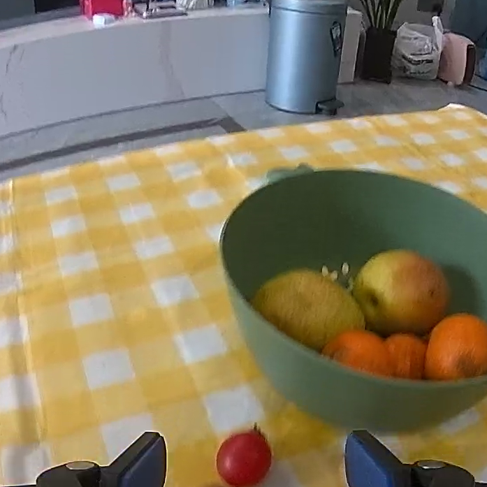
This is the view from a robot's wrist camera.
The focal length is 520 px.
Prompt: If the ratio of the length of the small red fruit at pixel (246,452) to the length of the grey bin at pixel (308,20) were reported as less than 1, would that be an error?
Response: no

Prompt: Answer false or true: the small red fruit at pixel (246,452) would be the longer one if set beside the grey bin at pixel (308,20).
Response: false

